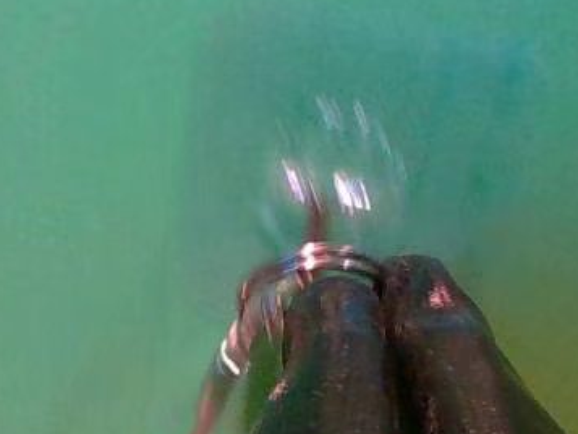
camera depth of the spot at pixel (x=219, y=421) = 11.9 cm
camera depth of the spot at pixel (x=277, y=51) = 10.5 cm
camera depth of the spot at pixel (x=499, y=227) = 10.5 cm
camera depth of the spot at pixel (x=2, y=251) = 11.9 cm
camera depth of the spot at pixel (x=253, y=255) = 11.3 cm
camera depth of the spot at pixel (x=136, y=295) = 11.6 cm
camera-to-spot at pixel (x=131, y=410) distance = 12.1 cm
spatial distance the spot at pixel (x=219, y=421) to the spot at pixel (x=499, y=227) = 6.1 cm
